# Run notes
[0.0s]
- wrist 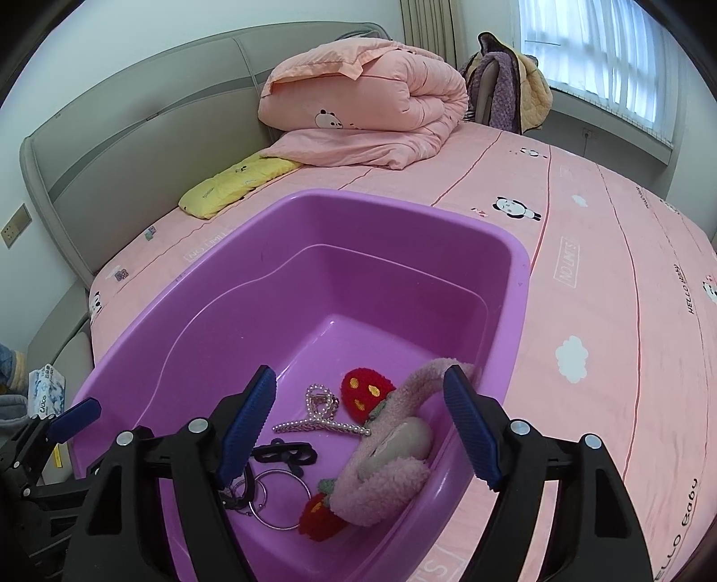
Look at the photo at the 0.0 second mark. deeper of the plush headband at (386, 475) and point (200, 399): point (200, 399)
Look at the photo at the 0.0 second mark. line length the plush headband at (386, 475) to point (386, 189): 65.4 cm
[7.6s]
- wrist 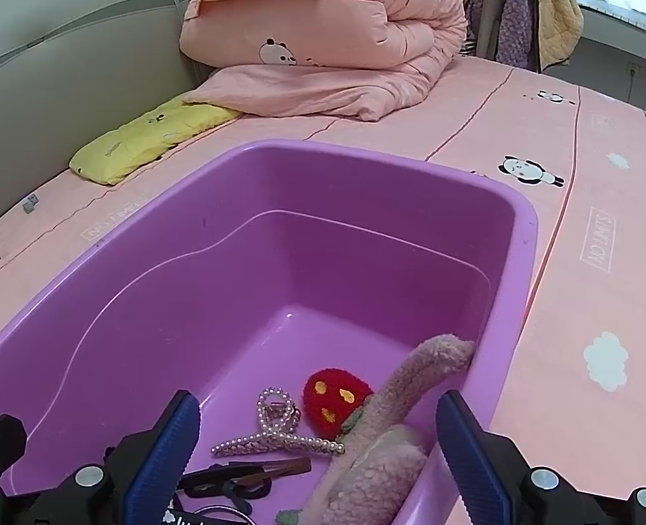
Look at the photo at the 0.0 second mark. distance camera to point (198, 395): 24.1 cm
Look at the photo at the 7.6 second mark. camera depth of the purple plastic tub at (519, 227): 20.5 cm
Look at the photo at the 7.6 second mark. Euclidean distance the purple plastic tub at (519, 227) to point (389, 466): 14.9 cm
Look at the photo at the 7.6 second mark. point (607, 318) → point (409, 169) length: 31.0 cm
